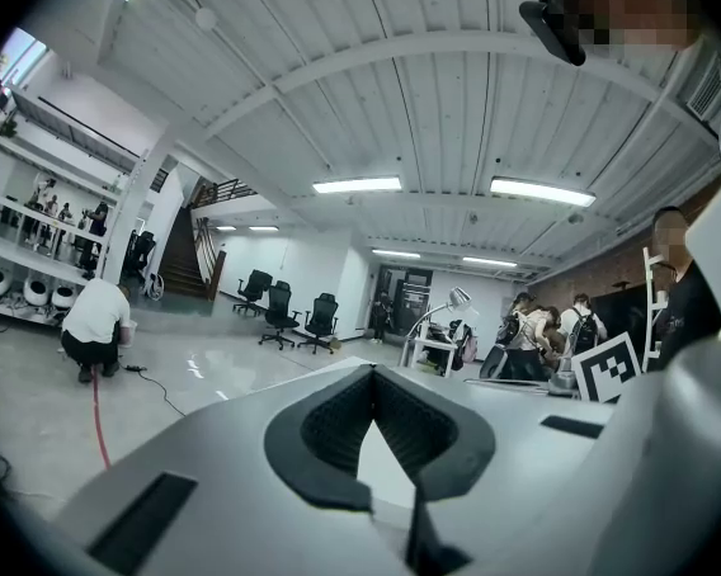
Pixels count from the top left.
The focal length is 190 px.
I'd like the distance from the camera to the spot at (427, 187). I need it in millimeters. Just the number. 2457
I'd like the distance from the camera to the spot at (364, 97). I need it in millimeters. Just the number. 1296
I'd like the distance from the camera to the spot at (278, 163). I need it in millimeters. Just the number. 2504
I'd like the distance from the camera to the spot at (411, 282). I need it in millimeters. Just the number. 5466
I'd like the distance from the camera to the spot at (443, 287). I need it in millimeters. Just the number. 5165
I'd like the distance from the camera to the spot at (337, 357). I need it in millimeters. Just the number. 3602
